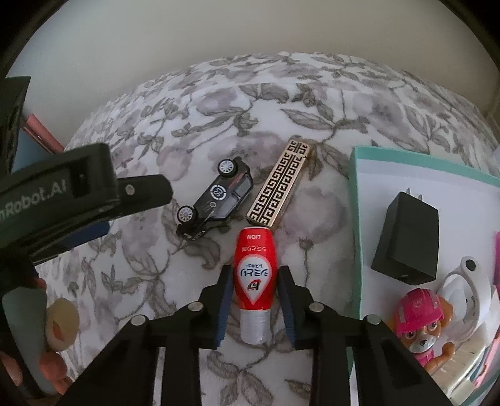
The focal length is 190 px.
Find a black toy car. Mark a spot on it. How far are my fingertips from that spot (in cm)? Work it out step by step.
Where the fingertips would meet: pixel (255, 273), depth ≈ 12.9 cm
Black toy car: pixel (215, 200), depth ≈ 12.8 cm
Ahead = object depth - fingertip depth = 12.8 - 12.9 = -0.1 cm
Right of the fingertips ≈ -2.7 cm
Down from the fingertips ≈ -5.0 cm
Total distance = √(ahead² + right² + down²) = √((-0.1)² + (-2.7)² + (-5.0)²) = 5.7 cm
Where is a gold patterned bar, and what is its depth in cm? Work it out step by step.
Position in the image: (278, 182)
Edges: (267, 177), (292, 191)
Size in the image = √((292 - 267)² + (191 - 177)²) = 29 px
Actual size ≈ 2.1 cm
Depth = focal length · actual size / size in the image = 190 · 2.1 / 29 = 13.8 cm
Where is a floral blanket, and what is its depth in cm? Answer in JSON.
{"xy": [281, 103], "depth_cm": 19.2}
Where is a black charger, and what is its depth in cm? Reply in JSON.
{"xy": [404, 237], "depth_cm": 8.7}
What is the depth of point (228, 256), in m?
0.140
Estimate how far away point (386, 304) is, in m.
0.098
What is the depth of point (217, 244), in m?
0.145
